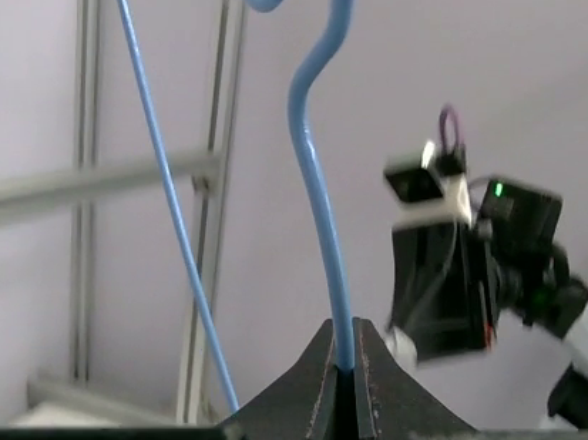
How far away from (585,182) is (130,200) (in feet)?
2.505

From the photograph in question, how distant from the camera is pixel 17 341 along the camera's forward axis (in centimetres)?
100.7

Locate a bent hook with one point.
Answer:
(338, 12)

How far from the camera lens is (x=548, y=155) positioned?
77.9 cm

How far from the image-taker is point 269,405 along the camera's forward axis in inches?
3.45

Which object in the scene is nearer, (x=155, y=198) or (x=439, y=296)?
(x=439, y=296)

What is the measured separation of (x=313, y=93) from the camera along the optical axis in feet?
2.904

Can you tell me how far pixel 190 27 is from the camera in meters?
0.941

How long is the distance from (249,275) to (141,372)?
342 mm

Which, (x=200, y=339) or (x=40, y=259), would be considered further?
(x=40, y=259)

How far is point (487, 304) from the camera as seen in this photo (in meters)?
0.399

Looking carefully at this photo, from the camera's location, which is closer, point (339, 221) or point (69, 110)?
point (339, 221)

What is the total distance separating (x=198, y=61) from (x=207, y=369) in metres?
0.510

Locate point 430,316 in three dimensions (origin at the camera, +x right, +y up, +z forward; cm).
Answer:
(9.7, -6.9, 38.6)

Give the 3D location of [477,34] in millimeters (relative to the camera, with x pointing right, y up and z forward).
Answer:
(261, 262, 788)

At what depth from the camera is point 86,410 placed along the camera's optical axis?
102.7cm

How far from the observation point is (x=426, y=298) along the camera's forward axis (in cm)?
38.3

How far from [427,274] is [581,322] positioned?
20.9cm
